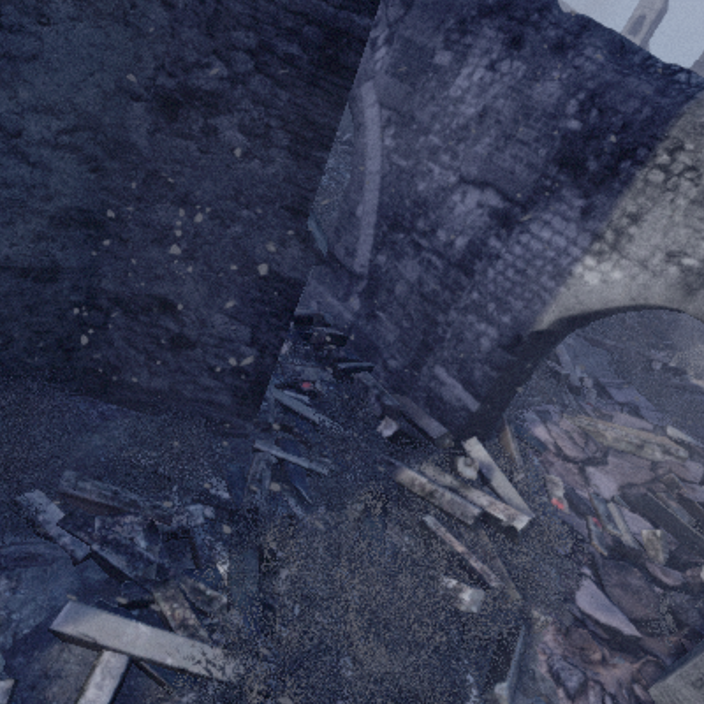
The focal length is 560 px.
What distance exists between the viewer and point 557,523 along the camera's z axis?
6739 millimetres

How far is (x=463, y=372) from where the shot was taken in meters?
6.43

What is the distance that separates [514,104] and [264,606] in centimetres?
524

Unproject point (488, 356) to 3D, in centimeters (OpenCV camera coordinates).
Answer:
(143, 7, 618)

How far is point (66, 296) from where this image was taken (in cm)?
466

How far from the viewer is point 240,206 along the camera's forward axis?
4550 millimetres

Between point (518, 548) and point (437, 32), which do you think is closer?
point (518, 548)

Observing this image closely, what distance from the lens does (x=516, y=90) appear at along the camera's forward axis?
19.5 ft

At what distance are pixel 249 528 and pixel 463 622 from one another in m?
1.89

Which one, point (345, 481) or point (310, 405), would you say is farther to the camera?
point (310, 405)

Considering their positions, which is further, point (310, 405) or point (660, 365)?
point (660, 365)

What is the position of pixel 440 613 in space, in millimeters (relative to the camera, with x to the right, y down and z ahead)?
(705, 2117, 4463)

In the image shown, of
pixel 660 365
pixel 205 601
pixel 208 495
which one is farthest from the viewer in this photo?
pixel 660 365

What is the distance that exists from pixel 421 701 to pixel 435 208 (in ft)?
16.3

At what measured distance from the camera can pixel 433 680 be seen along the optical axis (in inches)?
162

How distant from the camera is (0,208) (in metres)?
3.94

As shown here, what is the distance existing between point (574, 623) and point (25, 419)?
5.42m

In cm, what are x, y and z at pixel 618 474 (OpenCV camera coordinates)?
(375, 177, 823)

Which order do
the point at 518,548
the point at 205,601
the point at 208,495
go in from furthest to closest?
the point at 518,548, the point at 208,495, the point at 205,601

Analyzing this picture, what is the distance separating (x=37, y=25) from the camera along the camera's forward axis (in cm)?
350

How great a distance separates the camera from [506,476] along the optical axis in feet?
22.5

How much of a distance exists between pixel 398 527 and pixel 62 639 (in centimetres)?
299

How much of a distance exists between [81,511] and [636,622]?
18.1 feet
